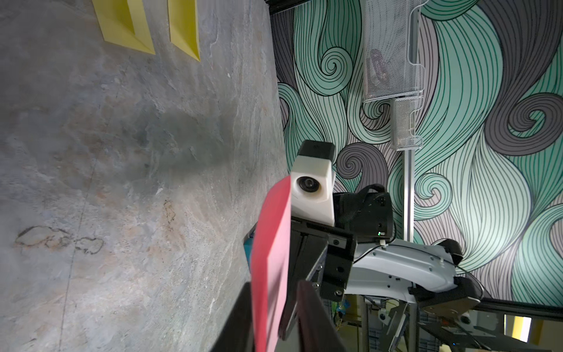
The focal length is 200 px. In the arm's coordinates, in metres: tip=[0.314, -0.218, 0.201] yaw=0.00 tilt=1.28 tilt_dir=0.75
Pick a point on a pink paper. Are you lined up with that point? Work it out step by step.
Pink paper: at (270, 247)
Spot straight below the gripper: (64, 265)
Offset right in the picture ~ -0.026 m (measured in the arm's xy plane; from this camera angle, the point appears right of the landing spot)
Offset up in the picture ~ 0.021 m
Picture right, in the arm's axes = (cos(yaw), sin(yaw)) = (cos(0.00), sin(0.00)) = (1.000, 0.000)
Picture up, in the arm's axes = (-sin(yaw), cos(yaw)) = (0.000, 1.000)
Move = offset right * picture right + offset up * picture up = -0.026 * (1.000, 0.000) + 0.021 * (0.000, 1.000) = (-0.026, 0.021) m
Target = tip + move = (0.314, -0.218) + (-0.026, 0.021) = (0.288, -0.197) m
Distance to move = sqrt((-0.026)**2 + 0.021**2) = 0.033 m
Lined up (within 0.02 m)? 0.033 >= 0.02, so no
